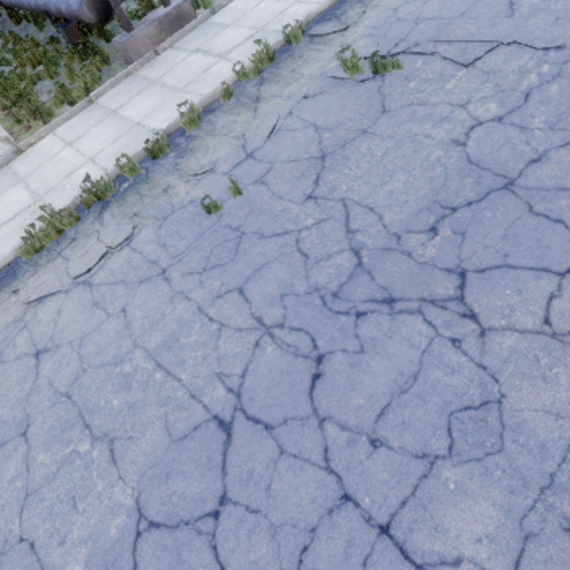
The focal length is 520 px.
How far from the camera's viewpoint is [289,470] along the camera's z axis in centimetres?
408

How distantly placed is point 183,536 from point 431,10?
743 cm

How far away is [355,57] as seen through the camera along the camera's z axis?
21.9ft

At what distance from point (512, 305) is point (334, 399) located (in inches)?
62.2

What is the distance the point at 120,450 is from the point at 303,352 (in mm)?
1772

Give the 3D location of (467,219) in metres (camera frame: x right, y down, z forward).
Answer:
(1.69, -0.64, 4.83)

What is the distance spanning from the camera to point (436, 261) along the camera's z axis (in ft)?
15.4

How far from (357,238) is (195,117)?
384 cm

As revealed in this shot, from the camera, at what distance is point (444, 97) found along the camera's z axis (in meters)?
6.01

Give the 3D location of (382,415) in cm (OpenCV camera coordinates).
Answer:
(72, 92, 406)

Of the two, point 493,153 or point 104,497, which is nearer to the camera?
point 104,497

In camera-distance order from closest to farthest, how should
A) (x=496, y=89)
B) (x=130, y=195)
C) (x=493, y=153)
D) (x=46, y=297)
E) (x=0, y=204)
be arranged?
(x=493, y=153), (x=496, y=89), (x=46, y=297), (x=130, y=195), (x=0, y=204)

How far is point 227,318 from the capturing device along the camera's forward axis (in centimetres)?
515

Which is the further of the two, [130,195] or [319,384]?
[130,195]

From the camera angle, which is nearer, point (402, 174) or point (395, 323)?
point (395, 323)

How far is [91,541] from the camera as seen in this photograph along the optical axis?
4.30 m

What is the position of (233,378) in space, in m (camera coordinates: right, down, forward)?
(-0.45, 0.77, 4.72)

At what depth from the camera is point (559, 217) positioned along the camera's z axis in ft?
14.8

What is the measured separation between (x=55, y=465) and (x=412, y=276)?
3558mm

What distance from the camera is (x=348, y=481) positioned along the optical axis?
388 cm

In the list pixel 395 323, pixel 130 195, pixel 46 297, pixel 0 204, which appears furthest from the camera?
pixel 0 204

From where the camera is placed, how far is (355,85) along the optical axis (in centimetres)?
686

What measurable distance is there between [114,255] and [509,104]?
4.97 m
